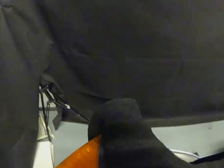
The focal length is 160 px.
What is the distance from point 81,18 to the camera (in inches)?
23.85

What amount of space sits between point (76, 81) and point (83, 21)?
1.418 feet

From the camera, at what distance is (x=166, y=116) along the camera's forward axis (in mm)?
1136

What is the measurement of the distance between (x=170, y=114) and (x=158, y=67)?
20.83 inches

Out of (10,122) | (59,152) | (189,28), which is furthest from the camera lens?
(59,152)

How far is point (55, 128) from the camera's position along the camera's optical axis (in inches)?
44.14

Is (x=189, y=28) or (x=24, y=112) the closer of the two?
(x=189, y=28)

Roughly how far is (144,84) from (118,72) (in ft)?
0.57

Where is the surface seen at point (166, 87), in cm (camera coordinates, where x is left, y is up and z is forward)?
(-32.1, -2.9, 88.9)

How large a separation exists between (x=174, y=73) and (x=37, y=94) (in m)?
0.76

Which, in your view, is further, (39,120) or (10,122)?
(39,120)

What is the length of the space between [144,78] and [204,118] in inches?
29.57

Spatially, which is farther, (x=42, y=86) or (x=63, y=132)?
(x=63, y=132)

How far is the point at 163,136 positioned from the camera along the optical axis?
1.10 metres

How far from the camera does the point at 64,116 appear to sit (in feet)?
3.73

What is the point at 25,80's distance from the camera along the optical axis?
0.72 metres

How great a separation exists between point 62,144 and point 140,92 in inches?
27.31

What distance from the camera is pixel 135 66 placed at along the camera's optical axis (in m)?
0.79

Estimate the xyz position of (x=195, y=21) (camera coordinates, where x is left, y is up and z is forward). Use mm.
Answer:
(-369, 301, 568)

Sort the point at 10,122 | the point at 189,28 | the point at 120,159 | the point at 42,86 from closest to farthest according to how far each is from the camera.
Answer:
the point at 120,159, the point at 189,28, the point at 10,122, the point at 42,86

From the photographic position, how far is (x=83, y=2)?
54.6cm

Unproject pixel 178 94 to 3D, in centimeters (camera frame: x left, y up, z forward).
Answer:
(-41.3, -7.9, 93.0)

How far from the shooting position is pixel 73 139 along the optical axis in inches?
42.11
